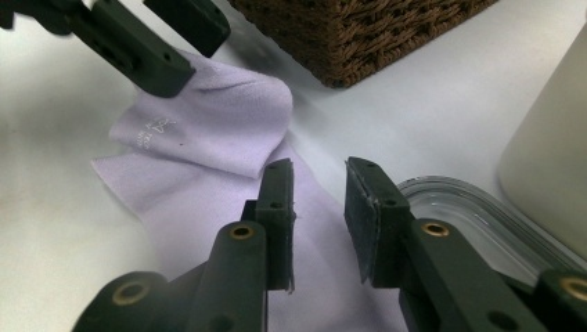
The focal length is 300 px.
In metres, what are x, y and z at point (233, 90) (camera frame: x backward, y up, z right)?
(-0.143, 0.036, -0.029)

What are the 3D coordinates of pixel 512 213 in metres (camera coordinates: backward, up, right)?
(-0.122, -0.020, 0.090)

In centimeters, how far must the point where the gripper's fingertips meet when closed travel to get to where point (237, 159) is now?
5.0

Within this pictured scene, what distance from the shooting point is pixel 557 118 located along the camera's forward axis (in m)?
0.094

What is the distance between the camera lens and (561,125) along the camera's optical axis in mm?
93

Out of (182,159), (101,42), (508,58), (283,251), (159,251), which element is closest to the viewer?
(283,251)

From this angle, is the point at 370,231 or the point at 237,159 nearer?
the point at 370,231

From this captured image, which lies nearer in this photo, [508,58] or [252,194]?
[252,194]

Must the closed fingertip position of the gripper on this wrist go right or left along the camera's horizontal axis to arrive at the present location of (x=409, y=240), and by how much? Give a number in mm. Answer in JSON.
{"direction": "right", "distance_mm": 17}

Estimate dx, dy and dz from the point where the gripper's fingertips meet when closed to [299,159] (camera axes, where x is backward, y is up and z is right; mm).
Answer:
(-43, 9, -5)

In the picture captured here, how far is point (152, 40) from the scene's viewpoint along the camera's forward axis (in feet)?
0.372

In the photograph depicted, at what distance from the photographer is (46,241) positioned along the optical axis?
0.147 meters

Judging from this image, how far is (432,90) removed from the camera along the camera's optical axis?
173 mm

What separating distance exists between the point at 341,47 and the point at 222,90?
0.066 metres

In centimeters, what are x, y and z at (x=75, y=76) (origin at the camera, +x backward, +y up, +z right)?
(-22.5, 6.7, -16.4)

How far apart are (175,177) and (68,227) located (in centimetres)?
5.7

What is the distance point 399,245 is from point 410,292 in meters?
0.011

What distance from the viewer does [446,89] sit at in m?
0.172

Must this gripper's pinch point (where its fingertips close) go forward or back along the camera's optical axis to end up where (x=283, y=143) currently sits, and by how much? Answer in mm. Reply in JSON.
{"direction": "forward", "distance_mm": 50}

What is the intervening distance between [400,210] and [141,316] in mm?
56

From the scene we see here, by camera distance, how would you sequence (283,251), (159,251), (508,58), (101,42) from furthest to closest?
(508,58) > (159,251) > (101,42) > (283,251)

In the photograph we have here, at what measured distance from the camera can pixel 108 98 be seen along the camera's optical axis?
8.06 inches

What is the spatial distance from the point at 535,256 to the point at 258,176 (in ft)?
0.382

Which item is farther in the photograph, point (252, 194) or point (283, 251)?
point (252, 194)

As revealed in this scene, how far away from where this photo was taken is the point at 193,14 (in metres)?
0.138

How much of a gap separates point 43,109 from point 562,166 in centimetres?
28.6

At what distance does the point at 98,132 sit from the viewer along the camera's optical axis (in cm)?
18.7
